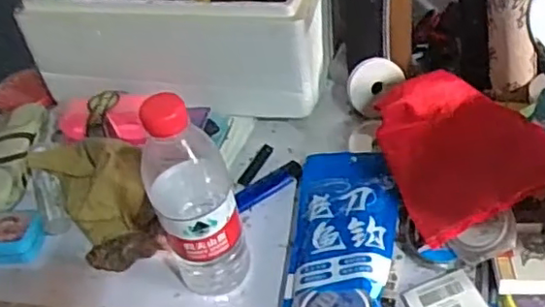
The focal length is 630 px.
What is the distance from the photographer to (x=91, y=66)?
0.74 m

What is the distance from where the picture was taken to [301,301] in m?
0.53

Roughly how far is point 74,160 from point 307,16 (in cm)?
29.2

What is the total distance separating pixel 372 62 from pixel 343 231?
0.694 ft

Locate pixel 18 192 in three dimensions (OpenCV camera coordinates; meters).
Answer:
(-0.267, 0.041, 0.689)

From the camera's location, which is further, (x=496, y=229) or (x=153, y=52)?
(x=153, y=52)

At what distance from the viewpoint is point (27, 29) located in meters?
0.72

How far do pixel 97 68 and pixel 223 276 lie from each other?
1.008 ft

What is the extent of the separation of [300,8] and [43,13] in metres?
0.27

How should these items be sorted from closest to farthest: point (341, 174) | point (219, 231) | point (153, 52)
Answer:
point (219, 231)
point (341, 174)
point (153, 52)

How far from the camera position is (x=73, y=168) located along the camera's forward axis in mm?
684

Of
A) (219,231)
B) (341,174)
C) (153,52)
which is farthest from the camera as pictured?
(153,52)

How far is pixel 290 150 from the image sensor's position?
68.9 centimetres

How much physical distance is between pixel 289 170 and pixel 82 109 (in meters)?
0.23

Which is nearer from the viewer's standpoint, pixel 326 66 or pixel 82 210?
pixel 82 210

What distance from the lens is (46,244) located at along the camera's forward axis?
0.64 m

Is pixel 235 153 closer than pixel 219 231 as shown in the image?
No

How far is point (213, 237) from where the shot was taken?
505mm

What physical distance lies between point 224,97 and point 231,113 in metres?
0.02

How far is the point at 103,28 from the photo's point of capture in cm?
68.7

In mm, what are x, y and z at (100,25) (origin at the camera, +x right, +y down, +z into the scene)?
(-182, -136, 685)

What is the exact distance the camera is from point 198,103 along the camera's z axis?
0.73 meters

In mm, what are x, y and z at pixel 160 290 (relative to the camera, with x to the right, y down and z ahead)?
(-102, 125, 586)
